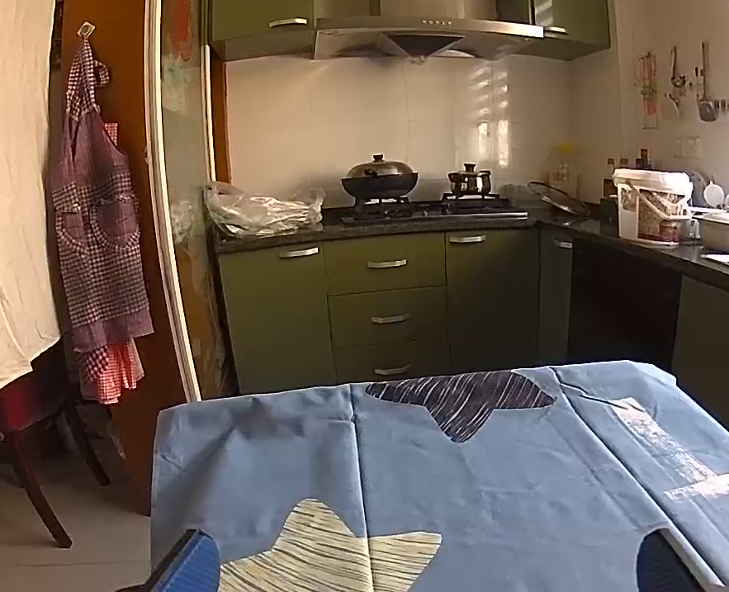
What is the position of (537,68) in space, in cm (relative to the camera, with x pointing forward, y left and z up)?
(239.6, -85.3, 124.5)

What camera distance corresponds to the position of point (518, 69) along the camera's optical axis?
239.2cm

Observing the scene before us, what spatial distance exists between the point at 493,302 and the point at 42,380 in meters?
1.734

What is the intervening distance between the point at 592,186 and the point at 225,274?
5.764 feet

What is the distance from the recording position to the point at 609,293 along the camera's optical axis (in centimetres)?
151.4

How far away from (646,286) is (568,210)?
0.852 metres

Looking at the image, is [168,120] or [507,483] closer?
[507,483]

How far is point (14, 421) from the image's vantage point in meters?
1.280

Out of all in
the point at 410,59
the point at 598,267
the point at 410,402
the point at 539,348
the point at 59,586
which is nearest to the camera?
the point at 410,402

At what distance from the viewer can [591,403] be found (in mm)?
570

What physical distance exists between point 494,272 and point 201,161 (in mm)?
1254

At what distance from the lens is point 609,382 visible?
0.601m

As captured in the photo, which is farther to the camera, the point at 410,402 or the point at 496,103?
the point at 496,103

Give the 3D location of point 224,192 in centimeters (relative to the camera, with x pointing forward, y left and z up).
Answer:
(187.2, 53.6, 40.6)

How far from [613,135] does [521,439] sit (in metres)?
2.100

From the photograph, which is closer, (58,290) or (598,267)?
(58,290)

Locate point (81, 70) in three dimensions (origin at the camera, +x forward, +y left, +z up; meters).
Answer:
(1.163, 0.794, 0.663)

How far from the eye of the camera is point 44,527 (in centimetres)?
146.9

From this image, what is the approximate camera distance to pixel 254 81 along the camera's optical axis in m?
2.277

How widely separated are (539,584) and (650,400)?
34.9 centimetres

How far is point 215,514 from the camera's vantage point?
43.5 centimetres

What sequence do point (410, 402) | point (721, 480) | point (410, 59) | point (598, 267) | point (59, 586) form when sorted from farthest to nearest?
point (410, 59), point (598, 267), point (59, 586), point (410, 402), point (721, 480)

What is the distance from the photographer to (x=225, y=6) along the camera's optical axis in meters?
1.830
